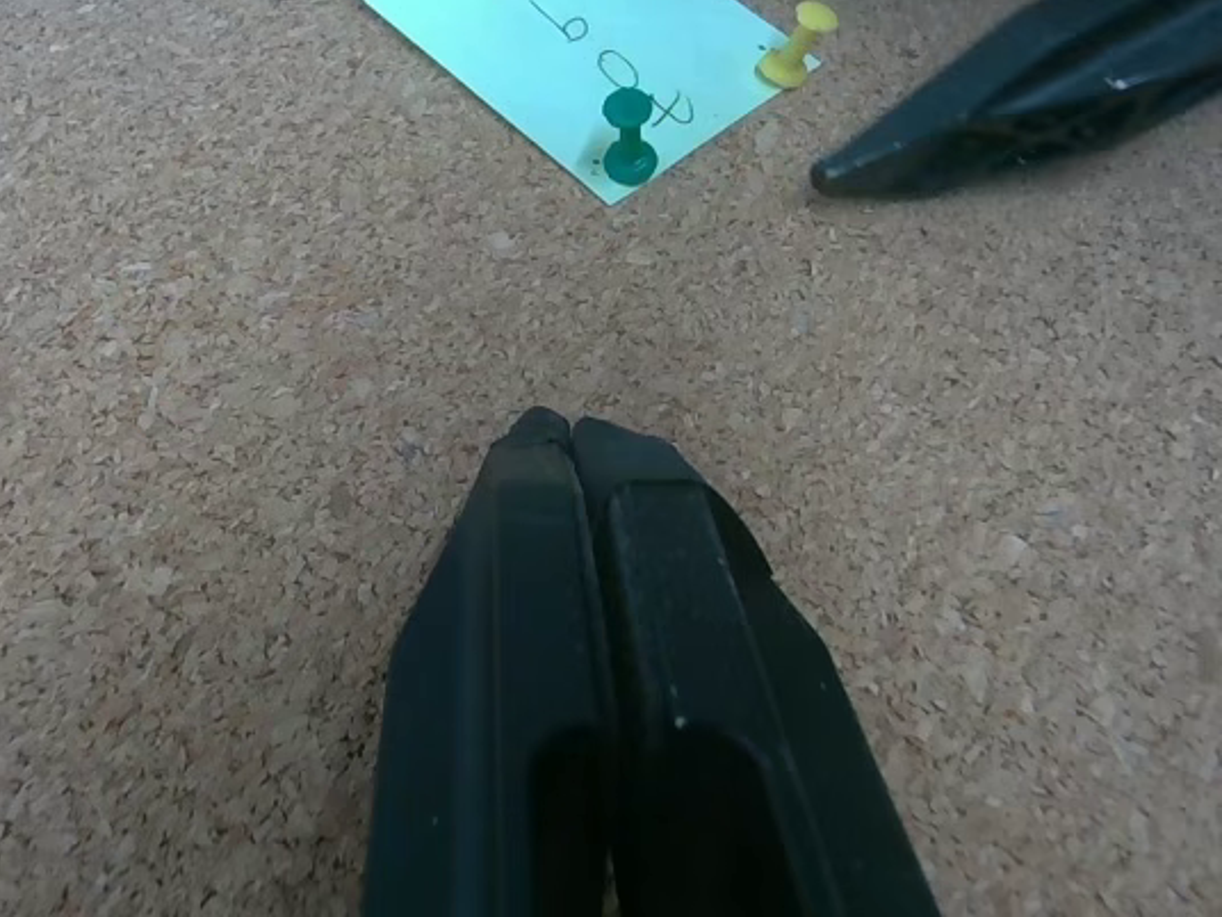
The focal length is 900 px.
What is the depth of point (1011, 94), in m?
0.114
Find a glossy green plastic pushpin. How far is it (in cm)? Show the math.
Pixel: (632, 158)
Edge pixels: (628, 87), (632, 185)
Apparent size = sqrt((632 - 628)^2 + (185 - 87)^2) = 98 px
Physical size: about 1.4 cm
Distance from the camera = focal length * physical size / apparent size = 900 * 1.4 / 98 = 12.9 cm
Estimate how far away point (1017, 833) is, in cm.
8.6
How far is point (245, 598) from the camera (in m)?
0.097
